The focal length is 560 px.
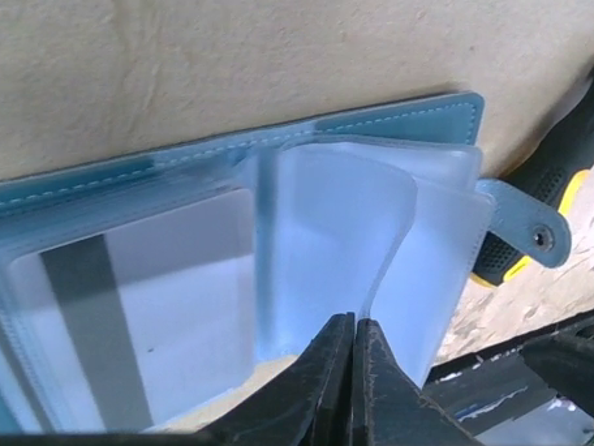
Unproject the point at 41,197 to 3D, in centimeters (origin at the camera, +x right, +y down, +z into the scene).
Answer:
(-5.4, -0.5, 13.0)

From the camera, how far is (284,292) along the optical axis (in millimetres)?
181

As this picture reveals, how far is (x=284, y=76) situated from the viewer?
14.2cm

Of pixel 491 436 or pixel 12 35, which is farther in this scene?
pixel 491 436

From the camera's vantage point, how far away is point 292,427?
77 mm

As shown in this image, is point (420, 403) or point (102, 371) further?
point (102, 371)

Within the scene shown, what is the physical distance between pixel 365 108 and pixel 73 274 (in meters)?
0.086

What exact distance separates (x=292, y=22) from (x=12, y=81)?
0.059m

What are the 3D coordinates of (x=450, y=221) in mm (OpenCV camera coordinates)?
(43, -1, 151)

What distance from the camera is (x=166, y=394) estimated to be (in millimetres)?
178

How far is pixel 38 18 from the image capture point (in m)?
0.109

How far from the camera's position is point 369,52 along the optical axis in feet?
0.489

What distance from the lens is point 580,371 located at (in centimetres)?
11.8

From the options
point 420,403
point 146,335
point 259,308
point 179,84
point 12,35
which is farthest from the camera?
point 259,308

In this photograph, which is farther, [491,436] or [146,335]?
[491,436]

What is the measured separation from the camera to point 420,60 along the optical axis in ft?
0.523

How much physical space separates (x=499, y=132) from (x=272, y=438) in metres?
0.163

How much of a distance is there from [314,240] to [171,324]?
1.80 inches

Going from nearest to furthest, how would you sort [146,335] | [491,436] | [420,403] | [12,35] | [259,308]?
1. [420,403]
2. [12,35]
3. [146,335]
4. [259,308]
5. [491,436]

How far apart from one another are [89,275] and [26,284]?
0.012 meters

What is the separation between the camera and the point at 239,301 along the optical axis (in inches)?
6.54

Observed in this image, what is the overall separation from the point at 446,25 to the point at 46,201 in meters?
0.112

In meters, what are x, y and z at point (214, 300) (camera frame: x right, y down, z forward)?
(-0.022, 0.022, 0.161)
